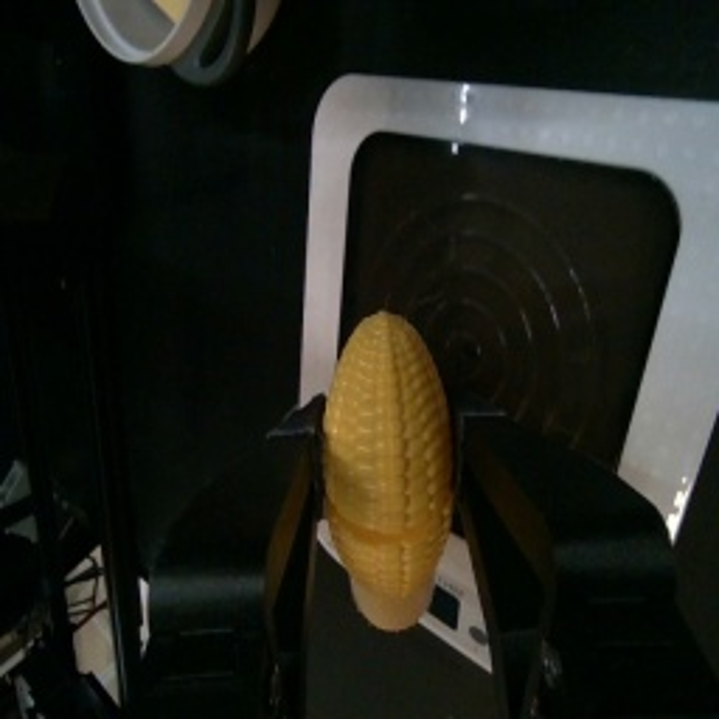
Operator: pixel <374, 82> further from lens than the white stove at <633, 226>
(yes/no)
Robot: yes
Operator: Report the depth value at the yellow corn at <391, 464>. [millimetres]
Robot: 111 mm
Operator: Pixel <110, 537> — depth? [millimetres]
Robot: 349 mm
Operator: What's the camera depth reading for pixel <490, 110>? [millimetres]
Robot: 148 mm
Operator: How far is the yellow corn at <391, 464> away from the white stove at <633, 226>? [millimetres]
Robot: 91 mm
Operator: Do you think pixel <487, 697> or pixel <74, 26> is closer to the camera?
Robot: pixel <487, 697>
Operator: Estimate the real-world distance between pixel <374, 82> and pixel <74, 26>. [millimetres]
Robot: 224 mm
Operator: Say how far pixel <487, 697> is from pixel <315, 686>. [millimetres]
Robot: 111 mm
